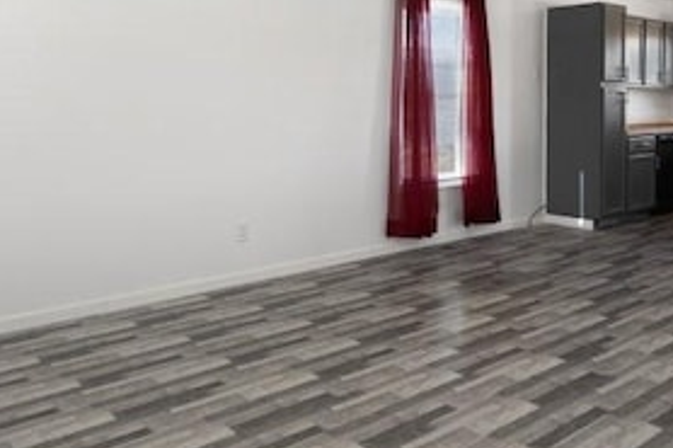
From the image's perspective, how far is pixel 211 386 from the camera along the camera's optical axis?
341cm

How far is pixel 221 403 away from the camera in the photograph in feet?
10.6

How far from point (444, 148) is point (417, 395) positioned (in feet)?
10.9

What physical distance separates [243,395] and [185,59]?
231 centimetres

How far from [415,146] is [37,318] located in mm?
2951

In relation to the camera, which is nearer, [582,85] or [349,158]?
[349,158]

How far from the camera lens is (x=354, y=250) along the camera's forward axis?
5.72 m

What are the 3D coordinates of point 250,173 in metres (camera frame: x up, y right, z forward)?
(0.38, -0.59, 5.04)

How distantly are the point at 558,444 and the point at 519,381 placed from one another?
591 mm

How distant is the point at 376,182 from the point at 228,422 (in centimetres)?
302

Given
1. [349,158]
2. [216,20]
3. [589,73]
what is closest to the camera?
[216,20]

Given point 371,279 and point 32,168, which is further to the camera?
point 371,279

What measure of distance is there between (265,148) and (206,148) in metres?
0.46

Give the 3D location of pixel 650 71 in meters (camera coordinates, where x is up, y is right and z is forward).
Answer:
(1.69, 3.48, 7.55)

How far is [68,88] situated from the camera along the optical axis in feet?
13.8

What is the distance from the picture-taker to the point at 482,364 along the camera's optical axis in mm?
3566

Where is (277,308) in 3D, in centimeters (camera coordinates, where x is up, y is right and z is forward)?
(-49, -35, 453)

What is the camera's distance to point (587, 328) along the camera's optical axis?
13.3ft

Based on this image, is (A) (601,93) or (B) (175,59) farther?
(A) (601,93)

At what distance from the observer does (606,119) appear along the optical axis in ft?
21.6

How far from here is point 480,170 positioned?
247 inches

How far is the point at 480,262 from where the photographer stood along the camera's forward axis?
18.3ft

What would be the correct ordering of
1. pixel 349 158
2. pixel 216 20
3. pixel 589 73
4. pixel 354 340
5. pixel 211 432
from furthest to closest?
pixel 589 73 > pixel 349 158 > pixel 216 20 > pixel 354 340 > pixel 211 432
